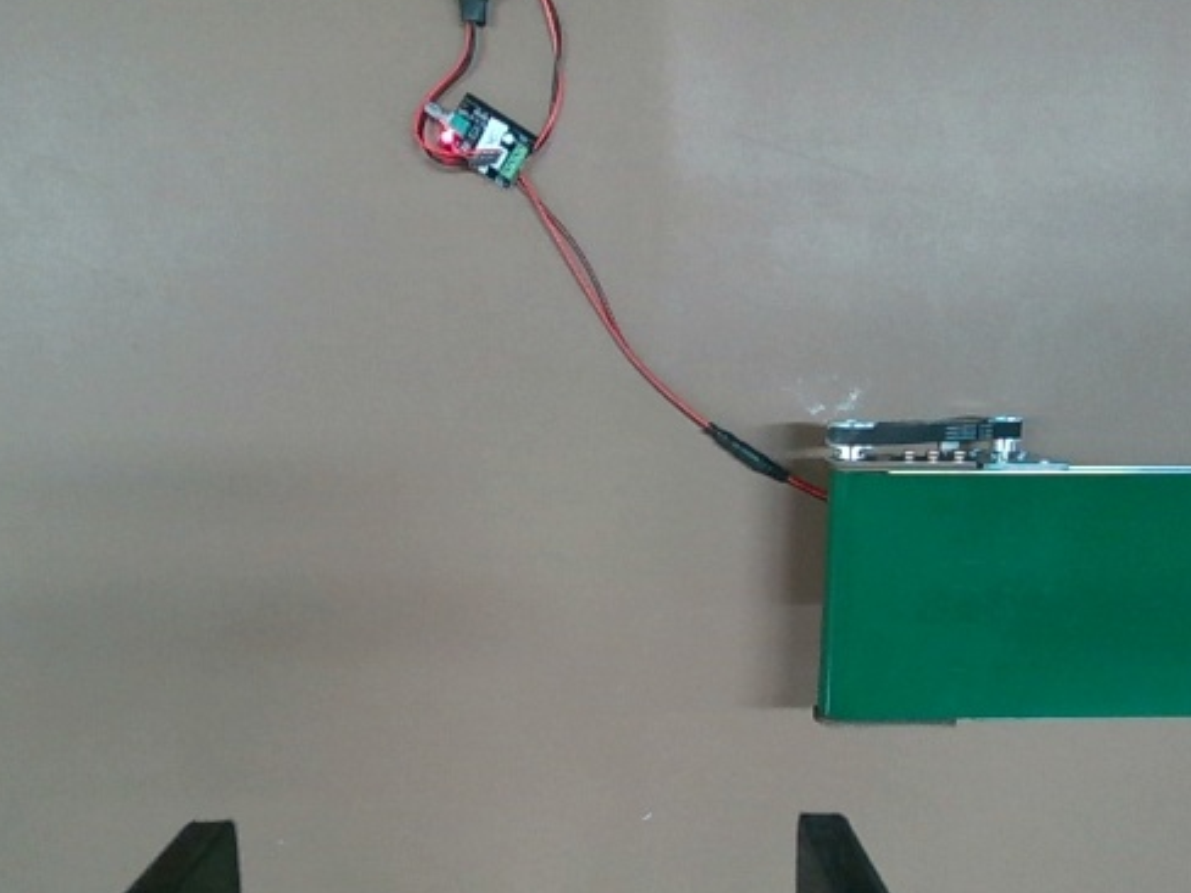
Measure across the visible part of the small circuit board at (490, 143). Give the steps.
Actual size ≈ 5.1 cm
Opposite edges: (449, 117), (523, 164)
Apparent size = √((523 - 449)² + (164 - 117)²) = 88 px
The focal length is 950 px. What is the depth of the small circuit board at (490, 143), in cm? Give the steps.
Depth = focal length × actual size / apparent size = 950 × 5.1 / 88 = 55.1 cm
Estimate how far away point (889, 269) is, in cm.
57.7
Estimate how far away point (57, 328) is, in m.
0.580
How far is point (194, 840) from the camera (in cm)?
14.0
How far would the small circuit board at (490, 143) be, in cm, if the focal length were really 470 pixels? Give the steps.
Depth = focal length × actual size / apparent size = 470 × 5.1 / 88 = 27.2 cm
